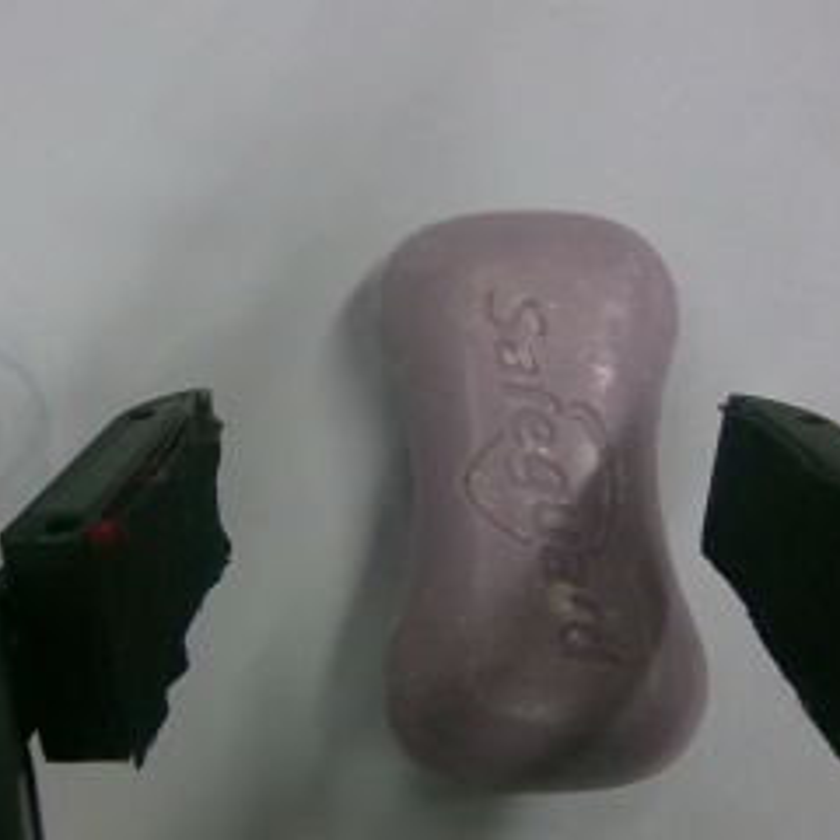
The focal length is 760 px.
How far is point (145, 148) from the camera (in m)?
0.157
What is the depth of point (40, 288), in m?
0.152
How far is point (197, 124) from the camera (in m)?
0.158
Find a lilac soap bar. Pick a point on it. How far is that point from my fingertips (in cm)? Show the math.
Where the fingertips would meet: at (460, 471), depth ≈ 11.4 cm
Lilac soap bar: at (547, 656), depth ≈ 10.8 cm
Ahead = object depth - fingertip depth = 10.8 - 11.4 = -0.6 cm
Right of the fingertips ≈ 1.2 cm
Down from the fingertips ≈ 2.6 cm
Straight-line distance = √(ahead² + right² + down²) = √((-0.6)² + 1.2² + 2.6²) = 2.9 cm
